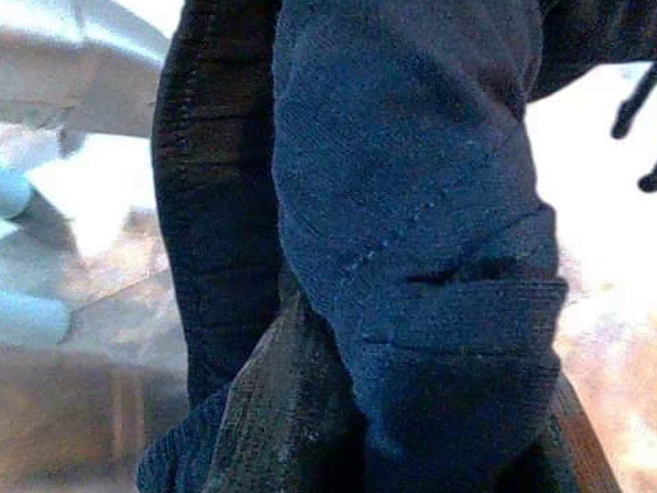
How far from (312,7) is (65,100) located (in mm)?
279

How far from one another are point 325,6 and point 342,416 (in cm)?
5.0

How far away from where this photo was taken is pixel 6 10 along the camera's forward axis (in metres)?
0.261

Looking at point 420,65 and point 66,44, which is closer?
point 420,65

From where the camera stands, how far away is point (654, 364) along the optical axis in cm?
70.3

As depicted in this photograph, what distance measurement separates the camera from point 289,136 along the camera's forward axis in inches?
2.71

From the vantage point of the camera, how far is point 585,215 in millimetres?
771

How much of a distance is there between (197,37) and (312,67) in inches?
2.14

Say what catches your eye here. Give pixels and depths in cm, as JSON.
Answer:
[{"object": "cloth", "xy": [409, 258], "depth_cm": 5.9}]

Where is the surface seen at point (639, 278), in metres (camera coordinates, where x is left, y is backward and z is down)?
(-0.422, -0.735, 0.044)

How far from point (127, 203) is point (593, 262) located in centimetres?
74.7

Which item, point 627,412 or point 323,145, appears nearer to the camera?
point 323,145

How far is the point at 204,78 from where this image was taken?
0.116m

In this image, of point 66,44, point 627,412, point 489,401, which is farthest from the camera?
point 627,412

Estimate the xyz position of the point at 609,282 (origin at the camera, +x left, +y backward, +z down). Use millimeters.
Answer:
(-383, -740, 49)

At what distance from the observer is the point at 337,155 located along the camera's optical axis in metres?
0.065

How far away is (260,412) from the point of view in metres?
0.062

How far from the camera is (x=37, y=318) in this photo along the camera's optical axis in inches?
34.52
